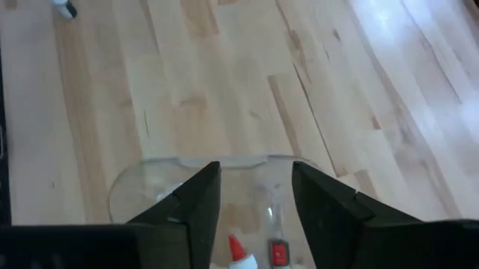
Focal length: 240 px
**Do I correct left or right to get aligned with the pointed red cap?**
left

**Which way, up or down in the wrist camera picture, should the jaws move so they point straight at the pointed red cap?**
down

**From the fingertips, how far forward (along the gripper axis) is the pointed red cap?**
9.0 centimeters

